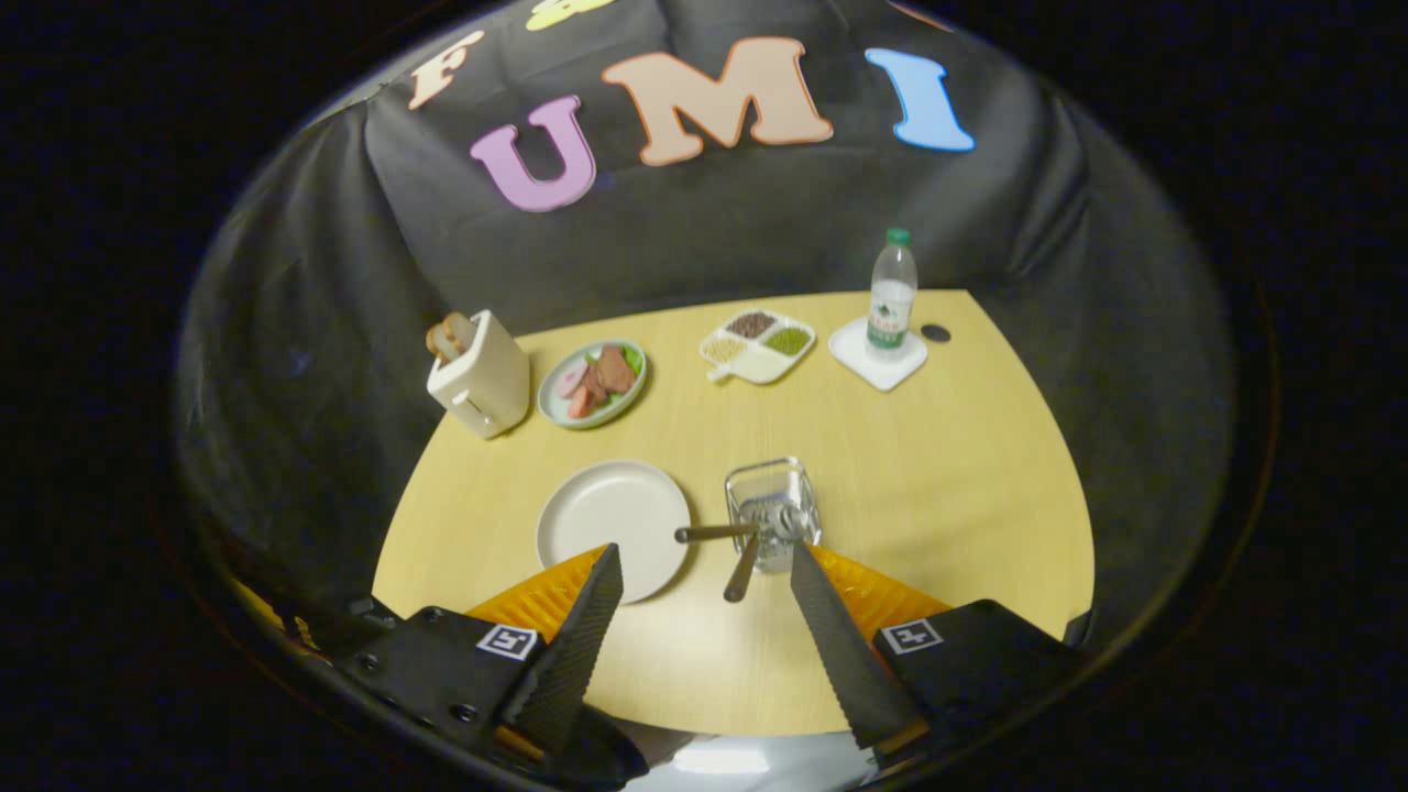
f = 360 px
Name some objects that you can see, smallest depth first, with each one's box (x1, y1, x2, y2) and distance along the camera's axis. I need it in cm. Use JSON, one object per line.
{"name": "plastic bottle", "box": [867, 229, 917, 361], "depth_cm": 38.3}
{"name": "white round plate", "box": [537, 460, 691, 604], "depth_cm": 42.1}
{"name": "white divided dish", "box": [828, 317, 928, 392], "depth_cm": 53.4}
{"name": "white divided dish", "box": [700, 308, 816, 384], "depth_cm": 54.7}
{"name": "oval food plate", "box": [537, 340, 649, 429], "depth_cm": 58.9}

